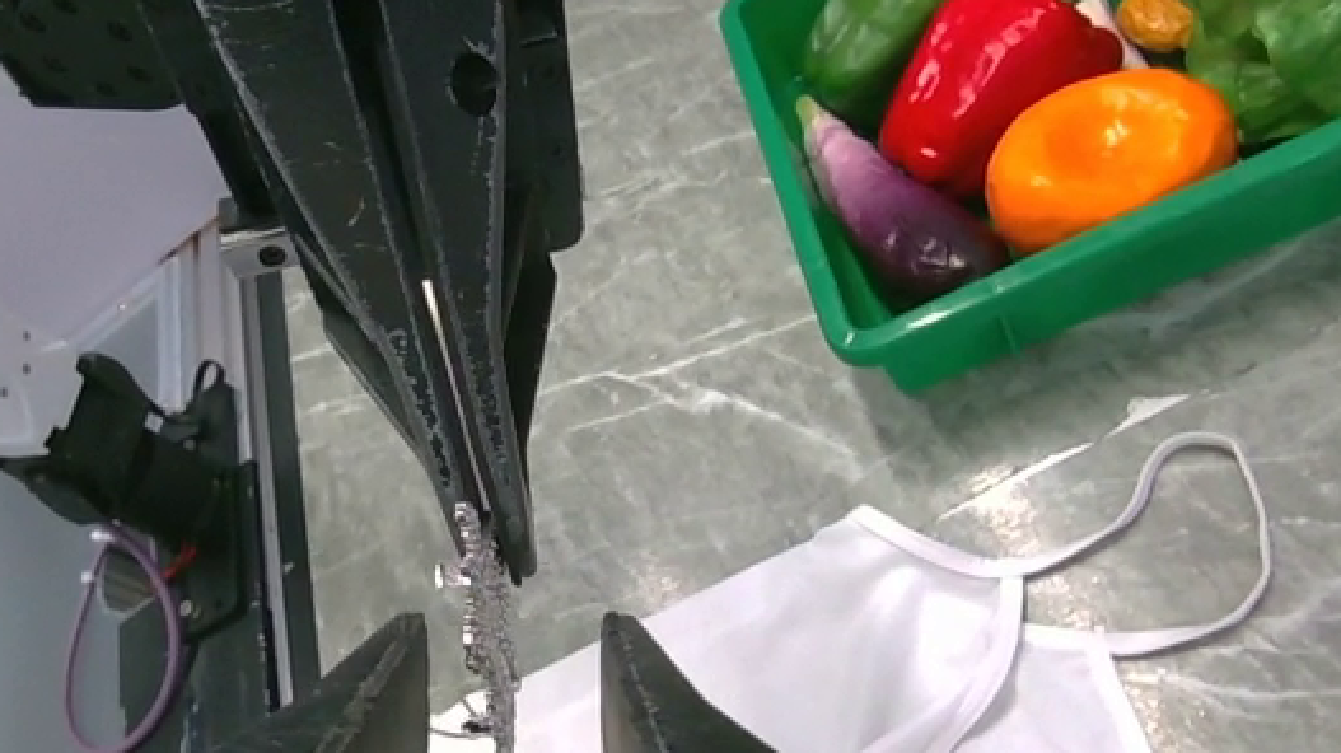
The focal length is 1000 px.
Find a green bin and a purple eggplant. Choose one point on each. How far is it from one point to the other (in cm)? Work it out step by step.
Green bin: at (1281, 192), depth ≈ 33.6 cm
Purple eggplant: at (919, 242), depth ≈ 41.4 cm
Difference in the image plane ≈ 9.5 cm
Depth difference = 41.4 − 33.6 = 7.8 cm
Straight-line distance = √(difference in the image plane² + depth difference²) = √(9.5² + 7.8²) = 12.3 cm
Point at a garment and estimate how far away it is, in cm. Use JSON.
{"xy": [942, 695], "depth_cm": 37.5}
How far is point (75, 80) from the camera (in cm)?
26.9
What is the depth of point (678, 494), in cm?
48.3
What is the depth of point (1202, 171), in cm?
35.7
